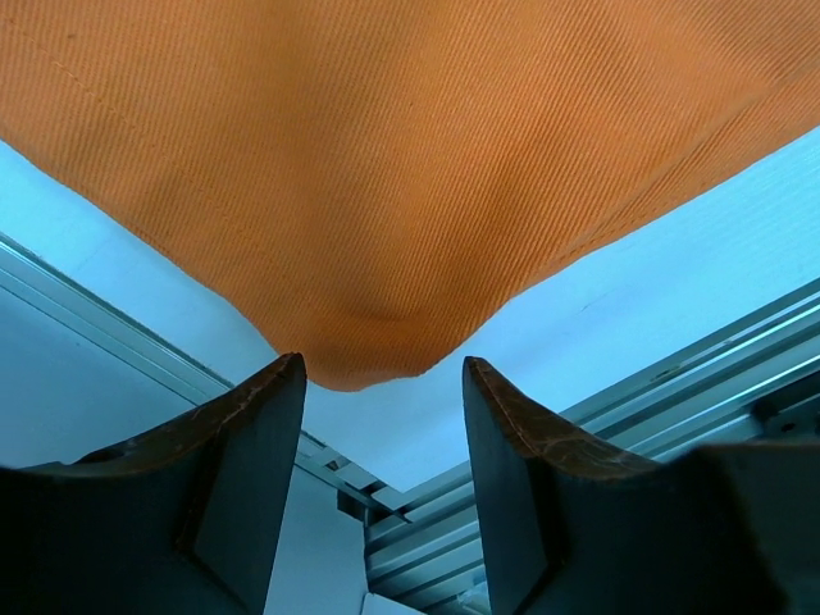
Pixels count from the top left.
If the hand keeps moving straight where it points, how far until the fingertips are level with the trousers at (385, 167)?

approximately 3.9 centimetres

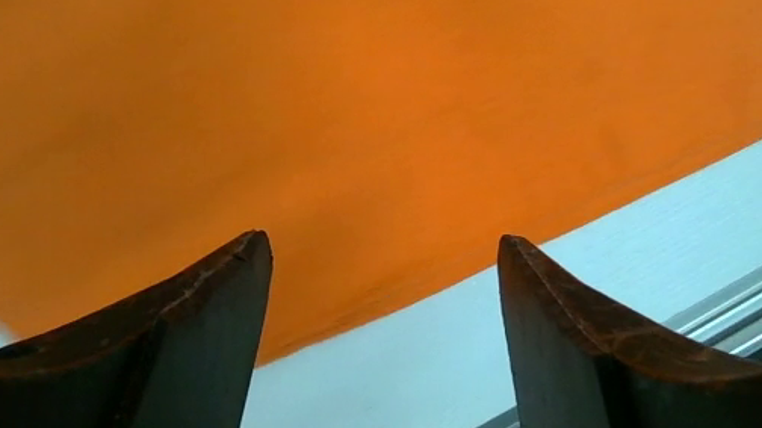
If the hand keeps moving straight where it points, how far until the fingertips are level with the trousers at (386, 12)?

approximately 10.5 centimetres

